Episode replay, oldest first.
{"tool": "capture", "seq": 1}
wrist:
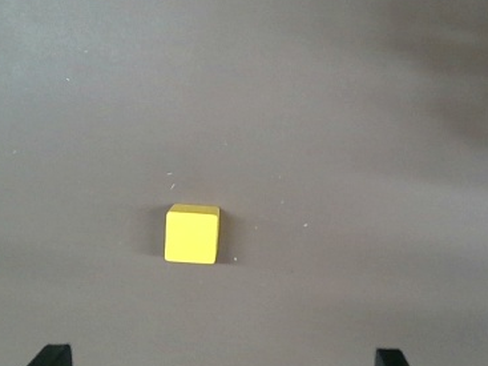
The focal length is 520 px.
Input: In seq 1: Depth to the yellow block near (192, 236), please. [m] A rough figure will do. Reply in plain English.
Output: Somewhere near 0.49 m.
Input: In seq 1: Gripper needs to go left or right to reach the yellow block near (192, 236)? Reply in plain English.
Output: Going by the photo, left.
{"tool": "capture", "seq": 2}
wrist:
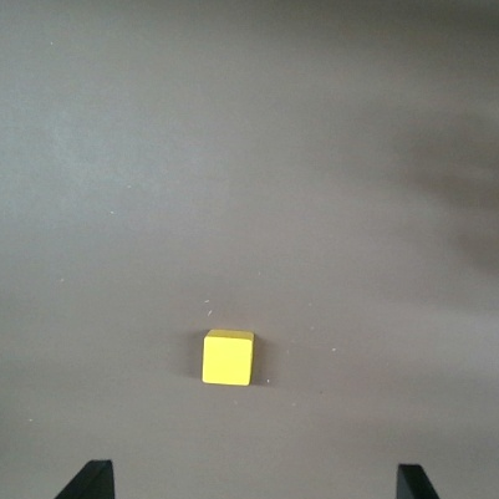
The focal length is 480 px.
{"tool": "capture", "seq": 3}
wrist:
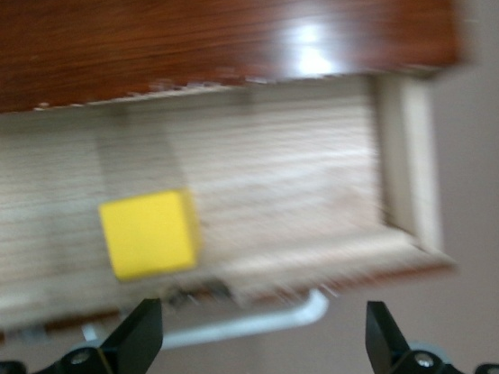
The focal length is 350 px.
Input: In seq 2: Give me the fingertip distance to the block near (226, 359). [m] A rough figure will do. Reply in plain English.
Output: My estimate: 0.33 m.
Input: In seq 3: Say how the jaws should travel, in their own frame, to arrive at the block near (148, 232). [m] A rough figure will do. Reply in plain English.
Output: 0.07 m to the left, 0.02 m up and 0.05 m forward in the gripper frame.
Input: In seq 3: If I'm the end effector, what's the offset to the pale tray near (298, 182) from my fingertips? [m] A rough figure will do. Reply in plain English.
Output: Move the gripper 0.02 m to the right, 0.05 m up and 0.12 m forward.
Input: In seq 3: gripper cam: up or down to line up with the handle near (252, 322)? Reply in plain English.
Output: Go down.
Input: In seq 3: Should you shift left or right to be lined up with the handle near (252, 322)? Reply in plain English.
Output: That's left.
